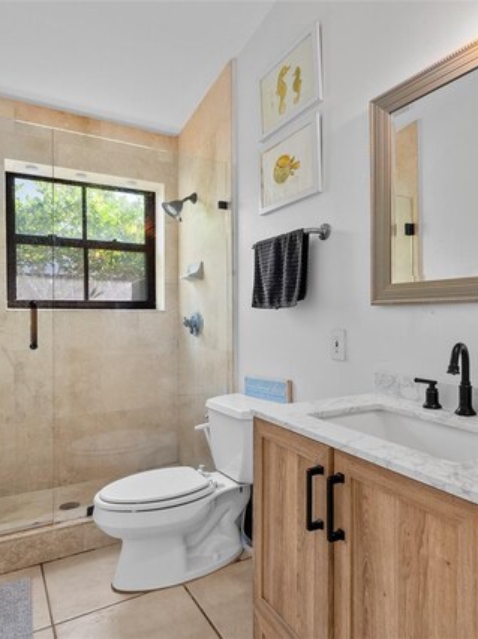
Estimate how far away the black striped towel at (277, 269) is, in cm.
189.9
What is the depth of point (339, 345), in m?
1.680
